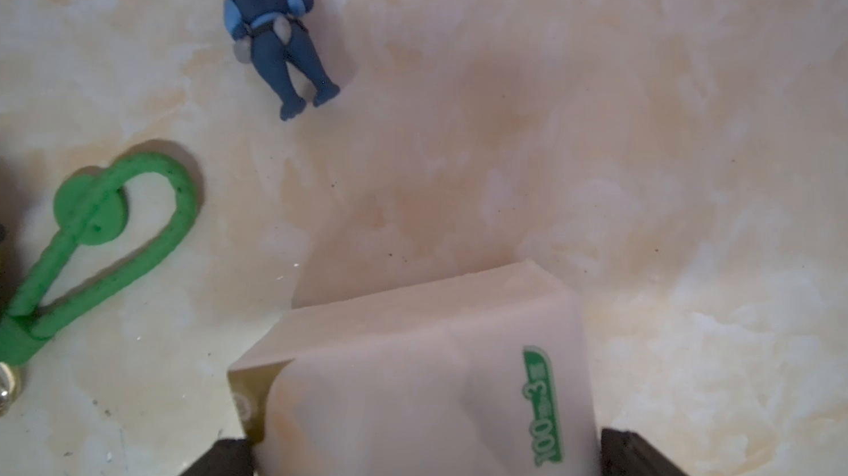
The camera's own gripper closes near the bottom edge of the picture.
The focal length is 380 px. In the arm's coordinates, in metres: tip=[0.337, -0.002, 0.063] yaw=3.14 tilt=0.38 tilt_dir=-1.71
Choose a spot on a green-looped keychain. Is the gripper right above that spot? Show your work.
Green-looped keychain: at (109, 245)
Where the gripper would land: (426, 467)
Offset right in the image ≈ -0.110 m
Offset up in the image ≈ 0.048 m
Image right, in the arm's axes = (cos(yaw), sin(yaw)) = (cos(3.14), sin(3.14)) = (-1.000, 0.002)
Image up, in the arm's axes = (-sin(yaw), cos(yaw)) = (-0.002, -1.000)
Move = offset right * image right + offset up * image up = -0.110 * (-1.000, 0.002) + 0.048 * (-0.002, -1.000) = (0.110, -0.048) m
Goal = tip + move = (0.337, -0.002) + (0.110, -0.048) = (0.447, -0.050) m
Length of the move = sqrt(0.110^2 + (-0.048)^2) = 0.120 m
Lined up (within 0.02 m)? 0.120 >= 0.02, so no
